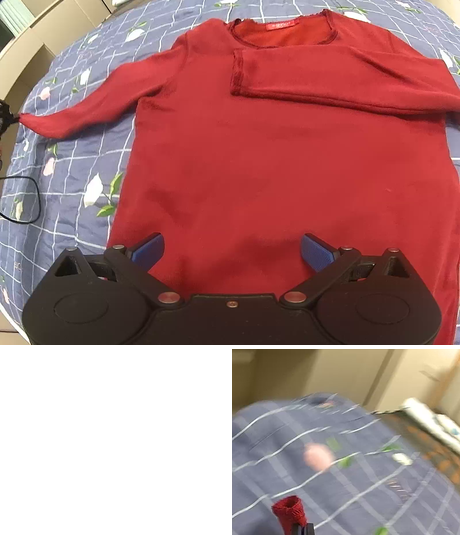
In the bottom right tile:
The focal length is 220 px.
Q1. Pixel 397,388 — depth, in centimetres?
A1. 194.5 cm.

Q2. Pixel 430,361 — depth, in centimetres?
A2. 171.5 cm.

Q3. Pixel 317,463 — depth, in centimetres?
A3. 36.0 cm.

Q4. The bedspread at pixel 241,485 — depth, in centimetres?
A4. 27.4 cm.

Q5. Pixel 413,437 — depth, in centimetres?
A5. 85.6 cm.

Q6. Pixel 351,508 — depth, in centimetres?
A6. 33.1 cm.

